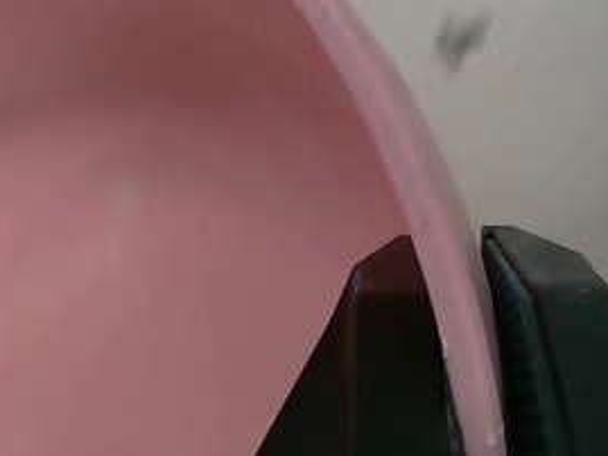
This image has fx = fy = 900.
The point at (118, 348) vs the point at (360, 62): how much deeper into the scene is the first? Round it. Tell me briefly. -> That's about 6 cm.
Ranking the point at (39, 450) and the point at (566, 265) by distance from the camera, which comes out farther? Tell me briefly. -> The point at (39, 450) is farther.
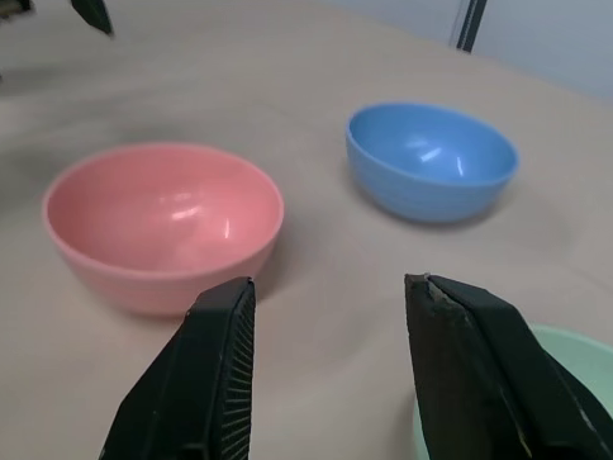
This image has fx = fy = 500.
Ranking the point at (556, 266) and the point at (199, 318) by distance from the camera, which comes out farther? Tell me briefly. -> The point at (556, 266) is farther.
